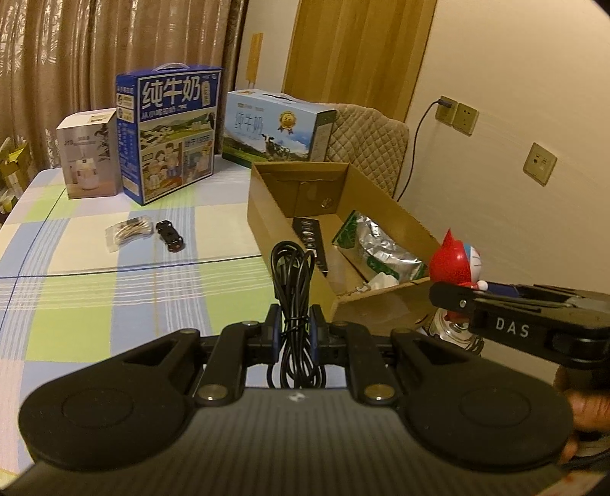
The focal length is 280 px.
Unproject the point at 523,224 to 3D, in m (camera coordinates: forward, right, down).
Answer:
(0.605, 0.630, -0.046)

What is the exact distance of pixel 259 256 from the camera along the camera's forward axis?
1.657 feet

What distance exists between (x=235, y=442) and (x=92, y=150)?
651mm

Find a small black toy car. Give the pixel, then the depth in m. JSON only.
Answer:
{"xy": [170, 237], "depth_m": 0.471}

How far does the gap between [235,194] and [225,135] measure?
0.739 ft

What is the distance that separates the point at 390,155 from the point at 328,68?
0.39 metres

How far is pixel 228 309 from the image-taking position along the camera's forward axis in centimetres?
39.9

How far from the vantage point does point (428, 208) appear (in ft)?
3.10

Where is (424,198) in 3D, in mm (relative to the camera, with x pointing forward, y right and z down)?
(957, 467, -157)

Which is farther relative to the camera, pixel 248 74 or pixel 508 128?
pixel 248 74

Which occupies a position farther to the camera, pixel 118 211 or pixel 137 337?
pixel 118 211

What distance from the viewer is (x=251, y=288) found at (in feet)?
1.45

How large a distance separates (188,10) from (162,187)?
1.21 meters

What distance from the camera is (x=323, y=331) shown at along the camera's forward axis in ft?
0.35

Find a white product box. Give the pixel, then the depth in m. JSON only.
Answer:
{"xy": [90, 153], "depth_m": 0.476}

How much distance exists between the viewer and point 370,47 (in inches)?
29.52

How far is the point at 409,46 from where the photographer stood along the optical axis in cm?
77.7

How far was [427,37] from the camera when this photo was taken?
76.7 centimetres

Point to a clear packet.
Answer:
(128,231)

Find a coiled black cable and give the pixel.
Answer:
[292, 275]

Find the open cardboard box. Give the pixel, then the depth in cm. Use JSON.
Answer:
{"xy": [267, 191], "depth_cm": 42.2}

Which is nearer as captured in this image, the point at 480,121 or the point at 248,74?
the point at 480,121
